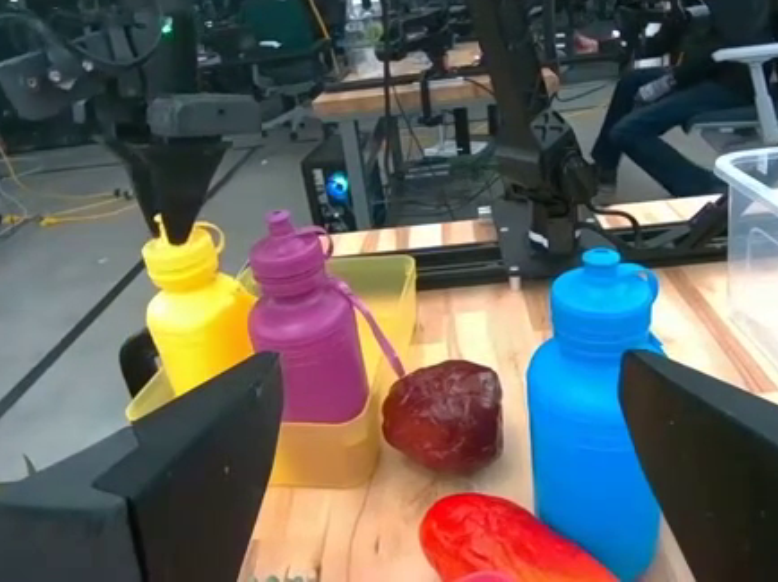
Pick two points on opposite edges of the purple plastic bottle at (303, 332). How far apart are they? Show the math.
Real span ~ 14.6 cm
Opposite edges: (282, 212), (320, 422)
Span in the image = sqrt((320 - 282)**2 + (422 - 212)**2) = 213 px
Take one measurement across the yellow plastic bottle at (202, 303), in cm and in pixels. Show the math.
Real span ~ 7.1 cm
Opposite edges: (147, 324), (245, 288)
Span in the image = sqrt((245 - 147)**2 + (324 - 288)**2) = 104 px
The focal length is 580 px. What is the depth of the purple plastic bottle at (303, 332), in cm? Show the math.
Depth = focal length * real span / span in the image = 580 * 14.6 / 213 = 39.8 cm
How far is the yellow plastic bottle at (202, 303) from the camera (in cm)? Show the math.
Depth = focal length * real span / span in the image = 580 * 7.1 / 104 = 39.6 cm
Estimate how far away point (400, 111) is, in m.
1.805
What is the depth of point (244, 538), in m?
0.087
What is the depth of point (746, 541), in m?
0.074
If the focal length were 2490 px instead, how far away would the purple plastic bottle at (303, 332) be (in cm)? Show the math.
Depth = focal length * real span / span in the image = 2490 * 14.6 / 213 = 170.7 cm
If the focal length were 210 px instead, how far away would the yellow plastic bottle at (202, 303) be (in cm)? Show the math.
Depth = focal length * real span / span in the image = 210 * 7.1 / 104 = 14.3 cm
